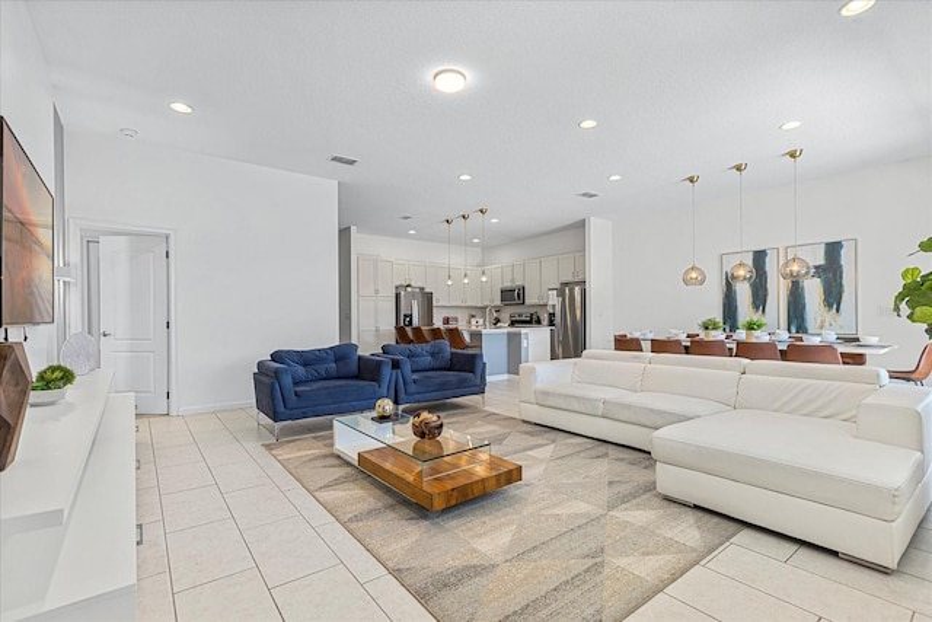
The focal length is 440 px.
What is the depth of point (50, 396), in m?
2.136
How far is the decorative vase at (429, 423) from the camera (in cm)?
303.3
